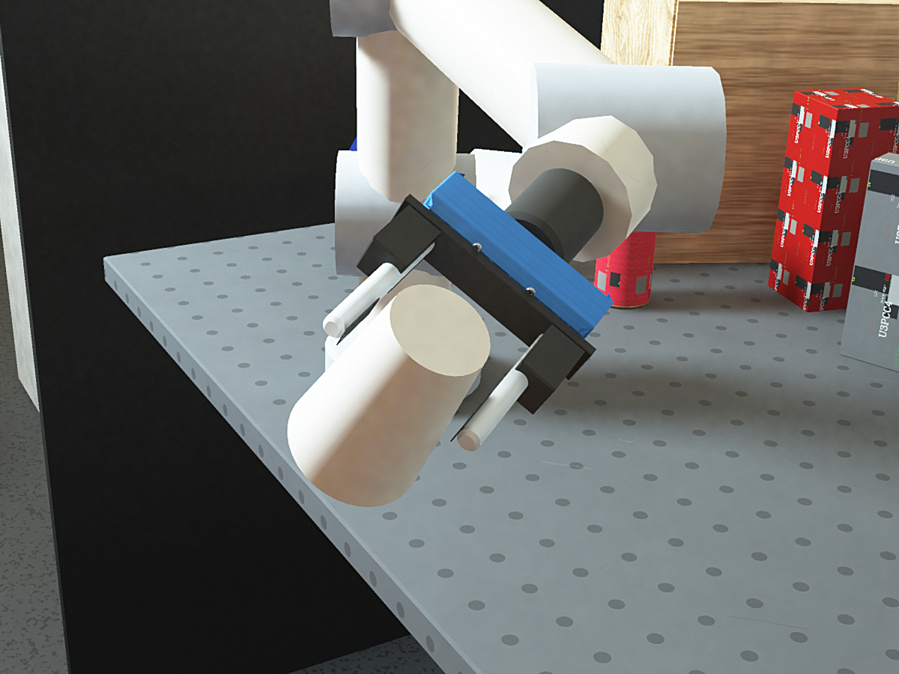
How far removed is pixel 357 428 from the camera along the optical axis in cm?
55.7

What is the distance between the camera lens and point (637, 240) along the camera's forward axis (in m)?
1.175

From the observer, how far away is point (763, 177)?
129.1 cm

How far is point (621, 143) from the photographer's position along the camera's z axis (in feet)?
2.283

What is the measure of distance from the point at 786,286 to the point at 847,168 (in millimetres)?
134

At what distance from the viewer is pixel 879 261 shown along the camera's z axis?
1.076m

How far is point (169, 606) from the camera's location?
1900mm

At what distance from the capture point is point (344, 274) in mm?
991

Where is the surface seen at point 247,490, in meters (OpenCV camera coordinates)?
(-0.296, 0.226, 1.893)

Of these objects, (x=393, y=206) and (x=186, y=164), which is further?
(x=186, y=164)

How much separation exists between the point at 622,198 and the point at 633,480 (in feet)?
0.945

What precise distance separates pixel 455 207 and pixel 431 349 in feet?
0.413

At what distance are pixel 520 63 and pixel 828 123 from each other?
48.5 cm

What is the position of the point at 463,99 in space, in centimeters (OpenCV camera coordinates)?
(2.0, -33.6, 183.3)

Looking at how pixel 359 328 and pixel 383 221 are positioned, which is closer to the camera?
pixel 383 221

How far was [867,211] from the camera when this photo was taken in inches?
42.12

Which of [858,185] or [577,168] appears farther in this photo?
[858,185]
